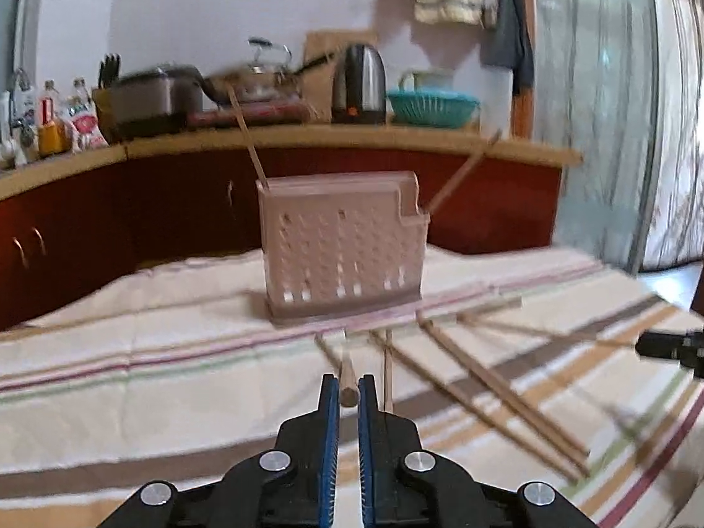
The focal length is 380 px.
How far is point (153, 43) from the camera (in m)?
1.193
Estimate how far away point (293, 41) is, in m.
1.162
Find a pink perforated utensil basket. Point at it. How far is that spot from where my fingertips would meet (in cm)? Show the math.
Where the fingertips would meet: at (349, 392), depth ≈ 13.1 cm
Pink perforated utensil basket: at (343, 240), depth ≈ 38.4 cm
Forward = object depth - fingertip depth = 38.4 - 13.1 = 25.3 cm
Right of the fingertips ≈ -0.7 cm
Down from the fingertips ≈ -8.8 cm
Distance = √(forward² + right² + down²) = √(25.3² + (-0.7)² + (-8.8)²) = 26.8 cm
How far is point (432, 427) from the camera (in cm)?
27.7
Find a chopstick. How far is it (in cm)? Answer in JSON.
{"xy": [405, 358], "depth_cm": 35.1}
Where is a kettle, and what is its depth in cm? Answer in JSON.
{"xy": [360, 75], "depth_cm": 84.0}
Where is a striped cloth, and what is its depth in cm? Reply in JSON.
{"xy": [168, 375], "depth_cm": 32.0}
